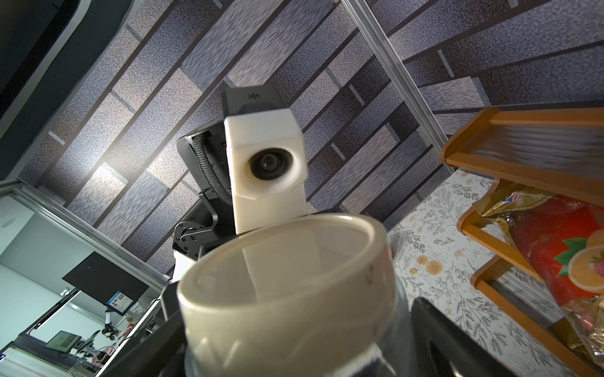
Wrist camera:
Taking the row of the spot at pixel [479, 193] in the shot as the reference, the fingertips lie below it.
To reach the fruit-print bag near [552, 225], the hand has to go right.
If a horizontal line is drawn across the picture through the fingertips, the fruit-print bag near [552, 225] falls above it.
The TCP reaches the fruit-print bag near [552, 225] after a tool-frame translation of 31.1 cm to the right, 6.8 cm down and 16.0 cm forward.
